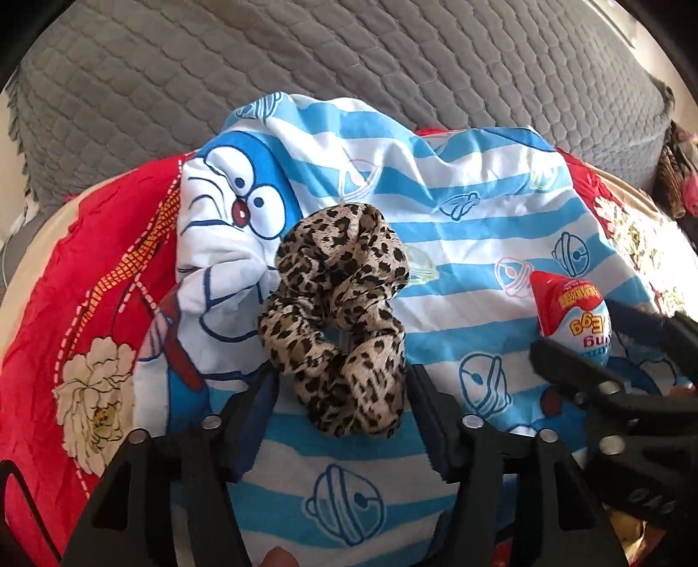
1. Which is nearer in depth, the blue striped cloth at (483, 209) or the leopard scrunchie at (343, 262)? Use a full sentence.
Of the blue striped cloth at (483, 209) and the leopard scrunchie at (343, 262), nearest the camera position is the leopard scrunchie.
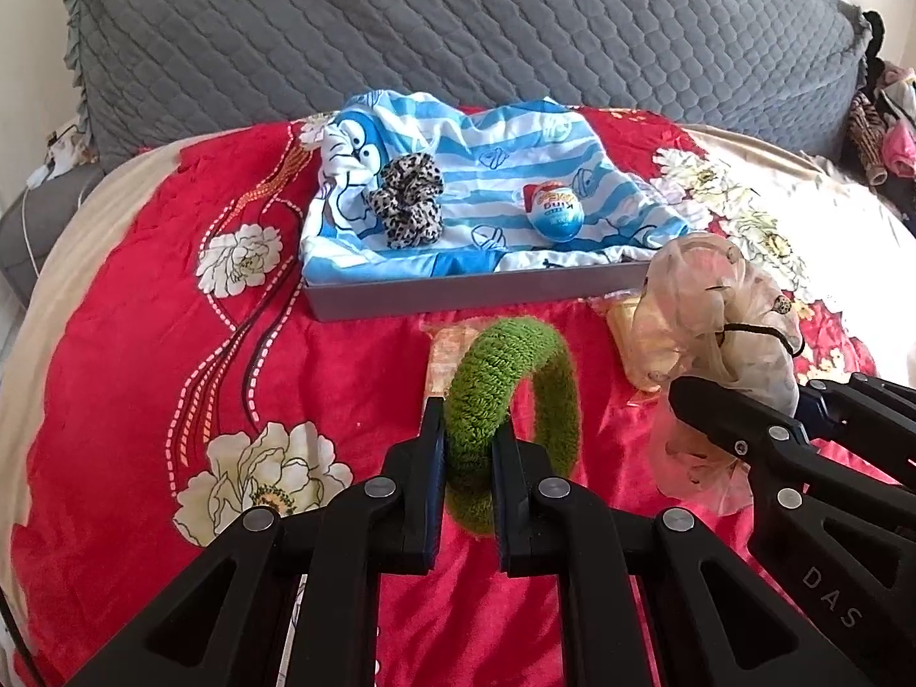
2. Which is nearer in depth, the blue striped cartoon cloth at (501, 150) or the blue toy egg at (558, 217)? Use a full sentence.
Of the blue striped cartoon cloth at (501, 150) and the blue toy egg at (558, 217), nearest the camera position is the blue toy egg.
